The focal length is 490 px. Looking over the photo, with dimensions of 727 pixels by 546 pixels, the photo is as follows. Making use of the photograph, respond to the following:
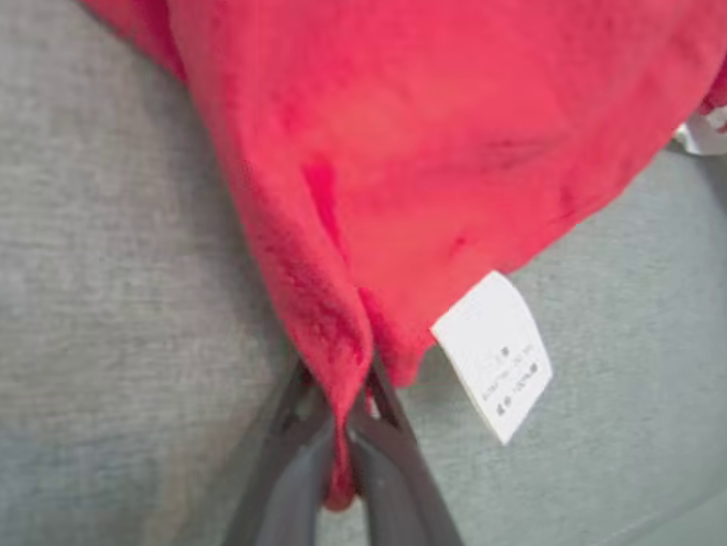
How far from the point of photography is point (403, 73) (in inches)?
4.62

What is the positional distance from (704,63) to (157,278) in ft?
0.643

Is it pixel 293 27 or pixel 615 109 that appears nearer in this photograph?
pixel 293 27

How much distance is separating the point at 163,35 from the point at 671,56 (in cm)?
16.2

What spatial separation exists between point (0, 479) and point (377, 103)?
10.5 centimetres

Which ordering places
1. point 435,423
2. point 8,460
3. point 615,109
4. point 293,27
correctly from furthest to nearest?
point 615,109 → point 435,423 → point 293,27 → point 8,460

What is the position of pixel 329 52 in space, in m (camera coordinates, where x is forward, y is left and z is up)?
(0.108, 0.007, 0.047)

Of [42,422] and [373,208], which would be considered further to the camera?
[373,208]

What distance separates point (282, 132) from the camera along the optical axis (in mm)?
100

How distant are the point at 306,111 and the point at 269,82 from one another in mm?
11

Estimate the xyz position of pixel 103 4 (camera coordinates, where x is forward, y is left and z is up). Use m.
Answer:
(0.094, 0.050, 0.051)

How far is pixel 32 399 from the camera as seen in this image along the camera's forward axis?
78mm

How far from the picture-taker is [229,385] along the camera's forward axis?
0.099 m

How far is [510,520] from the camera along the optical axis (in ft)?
0.436

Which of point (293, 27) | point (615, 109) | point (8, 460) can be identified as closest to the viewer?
point (8, 460)

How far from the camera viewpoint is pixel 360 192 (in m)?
0.113

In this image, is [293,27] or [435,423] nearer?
[293,27]

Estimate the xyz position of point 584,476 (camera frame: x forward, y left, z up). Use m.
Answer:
(0.155, -0.074, -0.068)

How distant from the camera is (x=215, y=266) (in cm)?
10.1

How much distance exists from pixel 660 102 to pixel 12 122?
187 mm

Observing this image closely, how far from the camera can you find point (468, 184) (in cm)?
13.2

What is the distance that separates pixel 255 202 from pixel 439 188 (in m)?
0.054

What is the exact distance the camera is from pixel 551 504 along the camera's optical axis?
14.4cm
